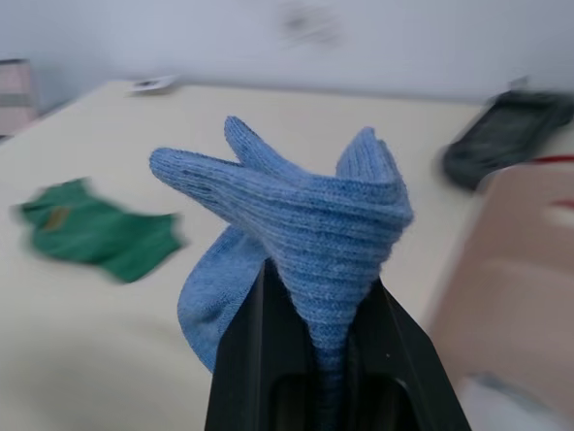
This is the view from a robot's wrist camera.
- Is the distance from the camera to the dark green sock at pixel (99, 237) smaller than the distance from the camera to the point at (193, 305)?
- no
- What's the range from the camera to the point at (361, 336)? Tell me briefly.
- 6.1 centimetres from the camera.
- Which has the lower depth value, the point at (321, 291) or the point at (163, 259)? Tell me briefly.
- That's the point at (321, 291).
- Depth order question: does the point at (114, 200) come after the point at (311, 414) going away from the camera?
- yes
